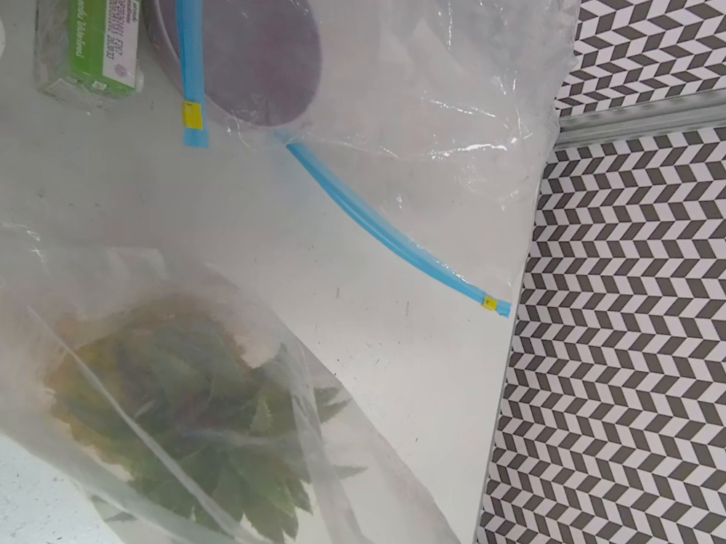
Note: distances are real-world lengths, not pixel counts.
point (x=711, y=126)–point (x=35, y=122) distance: 0.728 m
point (x=35, y=76) distance from viewpoint: 0.333 m
point (x=35, y=122) vs point (x=711, y=126) closest: point (x=35, y=122)
point (x=241, y=176) distance from lens: 0.423 m
point (x=277, y=110) distance from point (x=614, y=137): 0.551 m
direct distance point (x=241, y=176)–point (x=35, y=76): 0.137 m
